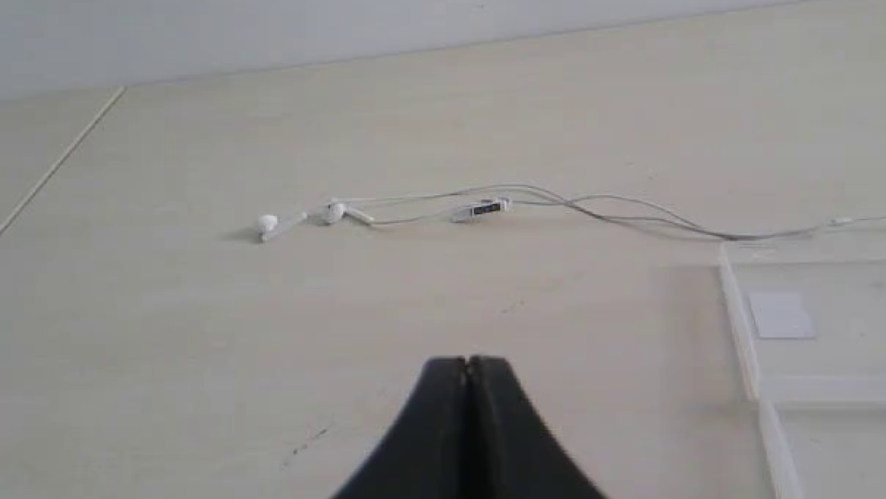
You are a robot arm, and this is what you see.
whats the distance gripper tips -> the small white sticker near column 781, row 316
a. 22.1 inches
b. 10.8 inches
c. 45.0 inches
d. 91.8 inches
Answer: b
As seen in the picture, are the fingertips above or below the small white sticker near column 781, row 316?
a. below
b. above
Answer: a
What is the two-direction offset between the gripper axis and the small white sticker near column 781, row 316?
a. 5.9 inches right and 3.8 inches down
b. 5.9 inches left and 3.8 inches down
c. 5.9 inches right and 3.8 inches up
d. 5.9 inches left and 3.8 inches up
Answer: a
